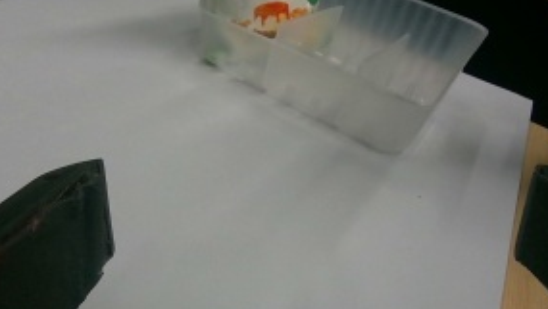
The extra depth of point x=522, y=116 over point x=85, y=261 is 0.391 m.
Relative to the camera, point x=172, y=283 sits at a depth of 0.202 m.
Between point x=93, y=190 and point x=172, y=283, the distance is 0.135 m.
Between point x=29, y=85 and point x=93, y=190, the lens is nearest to point x=93, y=190.
